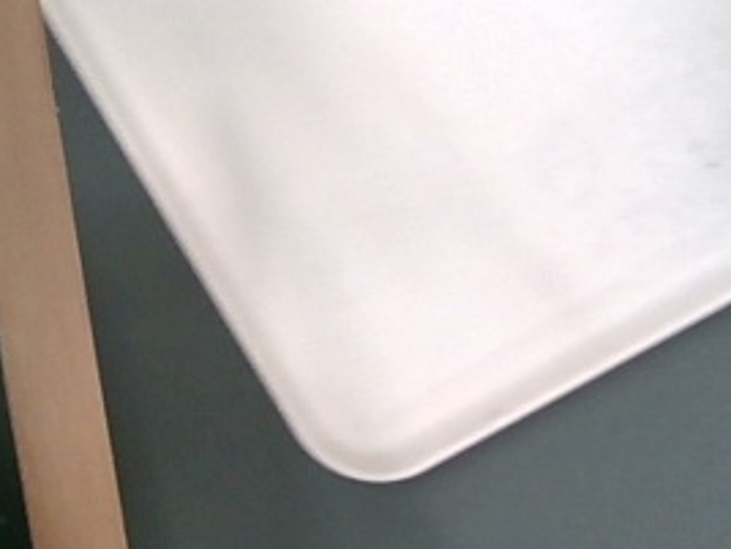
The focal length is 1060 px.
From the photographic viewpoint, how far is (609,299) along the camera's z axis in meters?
0.381

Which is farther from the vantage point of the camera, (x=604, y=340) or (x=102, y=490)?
(x=604, y=340)

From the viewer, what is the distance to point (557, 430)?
390 mm

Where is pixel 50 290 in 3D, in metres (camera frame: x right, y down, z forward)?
(-0.067, 0.003, 0.224)

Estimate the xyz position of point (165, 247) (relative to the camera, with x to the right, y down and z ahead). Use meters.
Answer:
(-0.078, -0.011, 0.411)

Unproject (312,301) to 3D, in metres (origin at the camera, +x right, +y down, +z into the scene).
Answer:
(-0.020, 0.010, 0.402)

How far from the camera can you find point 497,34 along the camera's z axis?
0.378 meters

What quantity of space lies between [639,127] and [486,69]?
58 millimetres

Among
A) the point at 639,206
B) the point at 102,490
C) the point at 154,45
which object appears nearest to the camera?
the point at 102,490

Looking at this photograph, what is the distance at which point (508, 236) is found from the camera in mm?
386

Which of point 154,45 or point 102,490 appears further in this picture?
point 154,45

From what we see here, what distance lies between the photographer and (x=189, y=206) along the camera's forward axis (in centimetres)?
40.8

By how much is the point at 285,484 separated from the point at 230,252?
0.093 m

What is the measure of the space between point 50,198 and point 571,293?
0.211 metres

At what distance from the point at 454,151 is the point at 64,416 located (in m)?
0.207

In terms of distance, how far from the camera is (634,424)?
0.384 m

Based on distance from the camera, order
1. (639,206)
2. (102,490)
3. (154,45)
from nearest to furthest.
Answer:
(102,490)
(639,206)
(154,45)

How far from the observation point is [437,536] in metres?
0.403

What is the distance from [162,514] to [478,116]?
0.202 meters

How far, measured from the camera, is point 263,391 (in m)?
0.410

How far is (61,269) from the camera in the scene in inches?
9.05

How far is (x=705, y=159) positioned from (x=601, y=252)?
0.159ft
